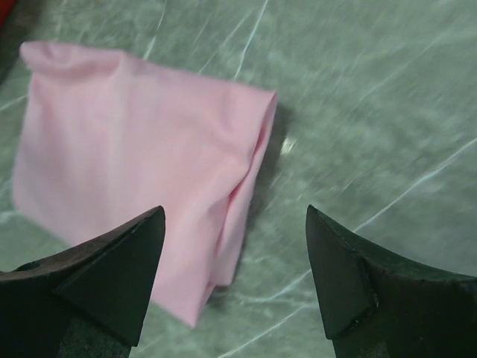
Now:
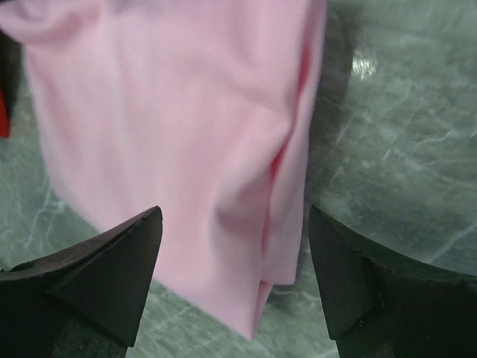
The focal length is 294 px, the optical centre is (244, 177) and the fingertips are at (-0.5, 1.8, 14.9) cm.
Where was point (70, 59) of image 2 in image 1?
[74, 94]
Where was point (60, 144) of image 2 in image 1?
[43, 159]
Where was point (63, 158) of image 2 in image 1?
[42, 171]
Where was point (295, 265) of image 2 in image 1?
[233, 271]
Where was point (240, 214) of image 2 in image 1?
[205, 225]
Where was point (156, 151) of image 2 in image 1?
[141, 175]
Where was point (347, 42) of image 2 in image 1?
[283, 128]
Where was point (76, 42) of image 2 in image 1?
[84, 83]
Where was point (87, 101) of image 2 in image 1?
[83, 129]
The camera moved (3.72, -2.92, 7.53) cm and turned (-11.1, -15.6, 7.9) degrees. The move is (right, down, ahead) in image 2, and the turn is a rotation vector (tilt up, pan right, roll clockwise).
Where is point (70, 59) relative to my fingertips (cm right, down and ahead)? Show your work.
Same point in image 1: (74, 94)
Lens distortion: small
Without the rotation = (74, 94) rotated by (11.1, 15.6, -7.9) degrees = (148, 60)
Parallax in x = 148 - 70 = 78 px
Pixels from centre = 148 - 244 = -96 px
Depth = (focal length * move right - pixels from centre * move ahead) / parallax = (294 * 3.72 - (-96) * 7.53) / 78 = (1093.68 - (-722.88)) / 78 = 1816.56 / 78 = 23.3 cm
Right of the camera ~ -14.0 cm
Down from the camera ~ -9.4 cm
From the fingertips = (right, down, depth) - fingertips = (-14.0, -9.4, 23.3) - (-0.5, 1.8, 14.9) = (-13.5, -11.2, 8.4) cm
Between the fingers? no
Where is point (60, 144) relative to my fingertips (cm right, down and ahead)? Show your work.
Same point in image 1: (43, 159)
Lens distortion: small
Without the rotation = (43, 159) rotated by (11.1, 15.6, -7.9) degrees = (137, 127)
Parallax in x = 137 - 60 = 77 px
Pixels from centre = 137 - 244 = -107 px
Depth = (focal length * move right - pixels from centre * move ahead) / parallax = (294 * 3.72 - (-107) * 7.53) / 77 = (1093.68 - (-805.71)) / 77 = 1899.39 / 77 = 24.7 cm
Right of the camera = (x - centre x) * depth / focal length = (60 - 244) * 24.7 / 294 = -15.5 cm
Down from the camera = (y - centre y) * depth / focal length = (144 - 177) * 24.7 / 294 = -2.8 cm
From the fingertips = (right, down, depth) - fingertips = (-15.5, -2.8, 24.7) - (-0.5, 1.8, 14.9) = (-15.0, -4.6, 9.8) cm
Between the fingers? no
